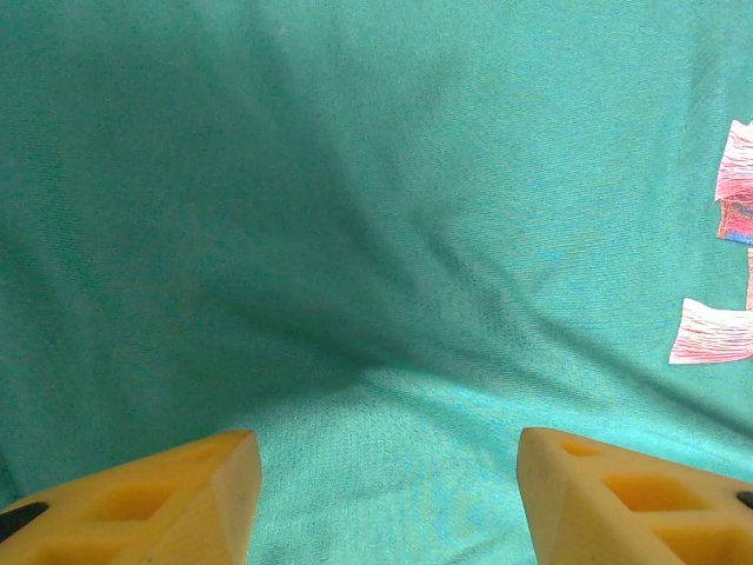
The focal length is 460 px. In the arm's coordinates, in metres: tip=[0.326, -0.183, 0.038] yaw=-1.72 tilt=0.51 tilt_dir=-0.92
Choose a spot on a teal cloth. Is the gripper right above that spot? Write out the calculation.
Teal cloth: pixel (385, 236)
Spot straight below the gripper: (354, 411)
Offset right in the picture ~ 0.007 m
Offset up in the picture ~ 0.045 m
Picture right, in the arm's axes = (cos(yaw), sin(yaw)) = (cos(-1.72), sin(-1.72)) = (-0.149, -0.989)
Picture up, in the arm's axes = (-sin(yaw), cos(yaw)) = (0.989, -0.149)
Move = offset right * picture right + offset up * picture up = 0.007 * (-0.149, -0.989) + 0.045 * (0.989, -0.149) = (0.043, -0.014) m
Target = tip + move = (0.326, -0.183) + (0.043, -0.014) = (0.369, -0.197) m
Distance to move = sqrt(0.043**2 + (-0.014)**2) = 0.045 m
Lined up (within 0.02 m)? 0.045 >= 0.02, so no
